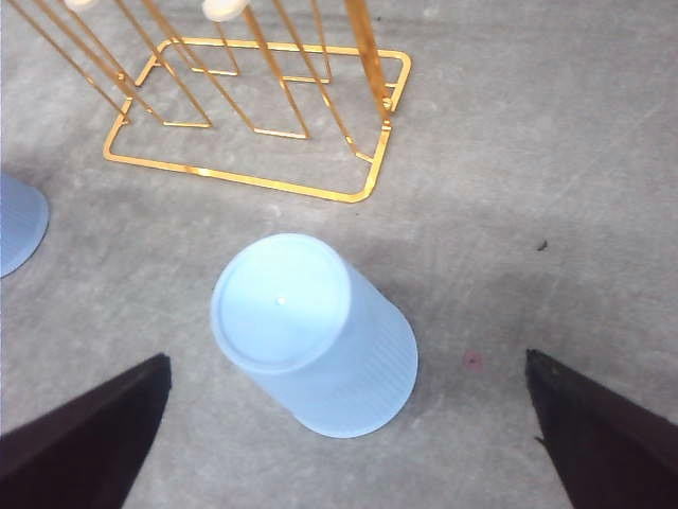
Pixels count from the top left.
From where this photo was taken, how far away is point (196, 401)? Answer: 28.6 centimetres
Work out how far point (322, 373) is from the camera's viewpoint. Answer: 17.8 centimetres
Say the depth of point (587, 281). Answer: 26.4 centimetres
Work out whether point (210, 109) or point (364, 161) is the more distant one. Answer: Point (210, 109)
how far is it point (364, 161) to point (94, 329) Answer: 21.4 centimetres
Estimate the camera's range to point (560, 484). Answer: 9.9 centimetres
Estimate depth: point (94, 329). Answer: 32.3 centimetres
